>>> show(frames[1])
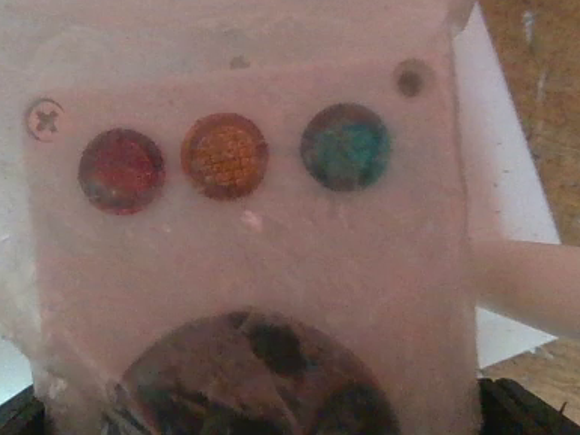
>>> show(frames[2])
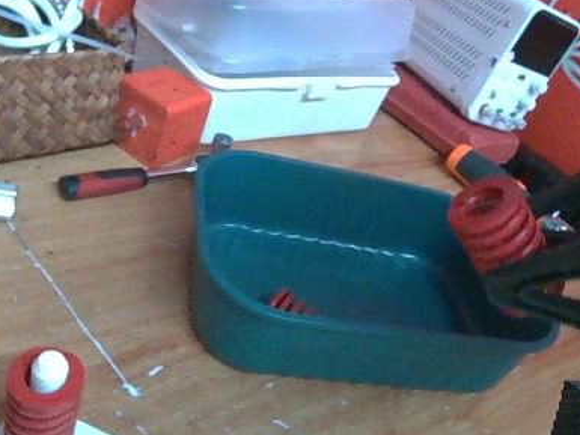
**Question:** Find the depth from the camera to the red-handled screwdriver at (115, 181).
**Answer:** About 43.0 centimeters from the camera.

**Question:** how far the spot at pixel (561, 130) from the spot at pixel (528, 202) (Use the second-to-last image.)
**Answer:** Around 2.8 centimeters, point to point.

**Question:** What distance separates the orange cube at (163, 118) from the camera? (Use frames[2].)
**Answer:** About 45.6 centimeters from the camera.

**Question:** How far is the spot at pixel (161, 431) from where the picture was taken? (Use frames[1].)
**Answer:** Close to 7.6 centimeters.

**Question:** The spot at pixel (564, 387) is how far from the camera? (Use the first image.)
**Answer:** It's roughly 14.0 centimeters from the lens.

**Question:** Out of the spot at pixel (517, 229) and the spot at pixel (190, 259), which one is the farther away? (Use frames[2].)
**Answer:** The farther one is the spot at pixel (190, 259).

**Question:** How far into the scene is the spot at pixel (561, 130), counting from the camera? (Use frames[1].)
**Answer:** Looks like 13.9 centimeters.

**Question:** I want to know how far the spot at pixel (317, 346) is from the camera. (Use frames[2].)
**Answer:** It's roughly 32.8 centimeters from the lens.

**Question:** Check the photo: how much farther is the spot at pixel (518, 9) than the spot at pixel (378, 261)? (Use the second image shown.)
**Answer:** 15.5 centimeters.

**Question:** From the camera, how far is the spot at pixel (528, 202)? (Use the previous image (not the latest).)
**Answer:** I'd estimate 12.3 centimeters.

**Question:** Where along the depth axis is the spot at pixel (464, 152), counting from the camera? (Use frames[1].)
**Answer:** Depth: 12.1 centimeters.

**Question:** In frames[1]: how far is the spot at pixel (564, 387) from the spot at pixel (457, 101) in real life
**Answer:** Best guess: 7.3 centimeters.

